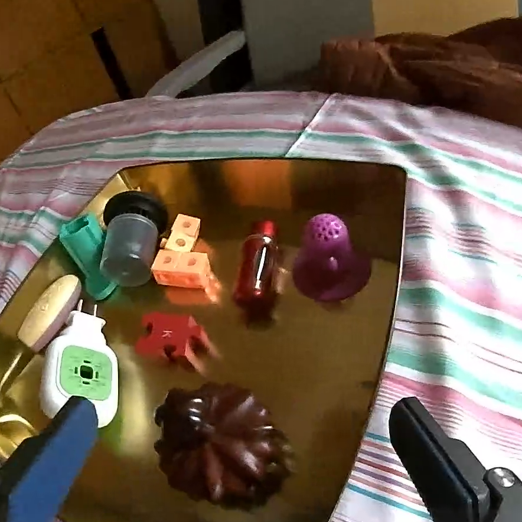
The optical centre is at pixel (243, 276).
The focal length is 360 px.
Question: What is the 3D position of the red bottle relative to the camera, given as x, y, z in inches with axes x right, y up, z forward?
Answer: (0.4, 0.0, 9.3)

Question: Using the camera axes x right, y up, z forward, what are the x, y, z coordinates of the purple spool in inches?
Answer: (2.3, 0.6, 9.1)

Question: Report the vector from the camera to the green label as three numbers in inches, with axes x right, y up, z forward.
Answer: (-3.9, -1.9, 8.3)

